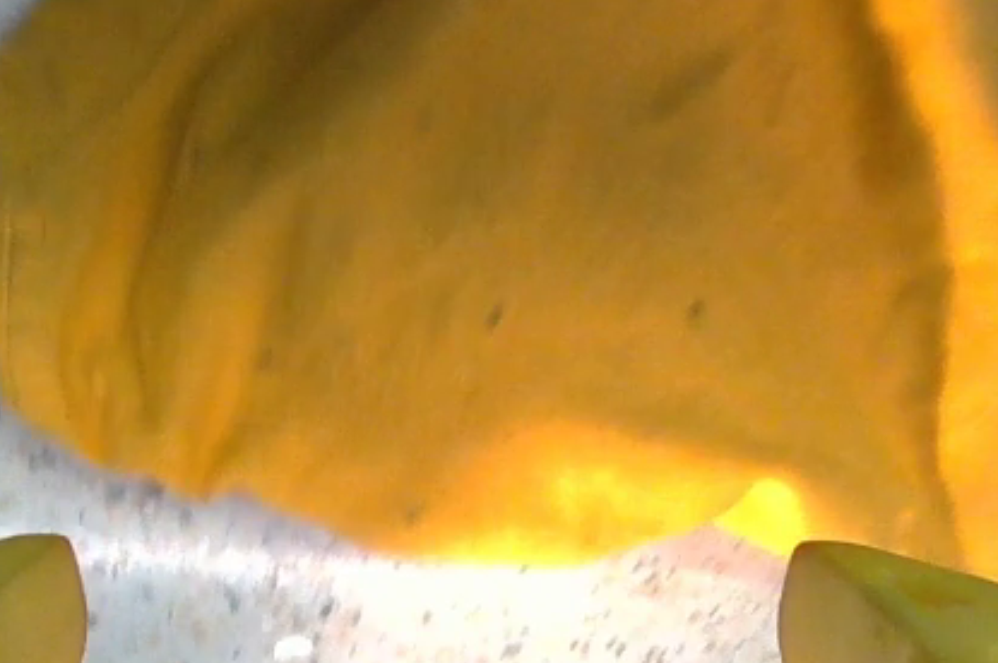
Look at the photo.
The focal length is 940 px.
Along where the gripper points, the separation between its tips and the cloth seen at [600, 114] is 0.119 m.
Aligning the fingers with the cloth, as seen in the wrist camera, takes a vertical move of 0.009 m up.
